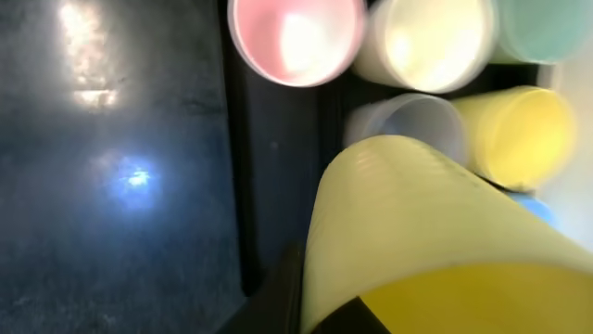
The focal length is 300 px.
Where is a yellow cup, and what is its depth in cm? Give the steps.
Pixel: (520, 123)
Edge pixels: (509, 90), (528, 188)
Apparent span = √((528 − 509)² + (188 − 90)²) = 100 px
Physical span ≈ 7.6 cm
Distance from the camera = focal length × physical span / apparent span = 300 × 7.6 / 100 = 22.8 cm
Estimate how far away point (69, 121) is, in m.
0.23
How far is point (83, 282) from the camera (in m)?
0.26
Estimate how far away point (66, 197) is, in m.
0.24
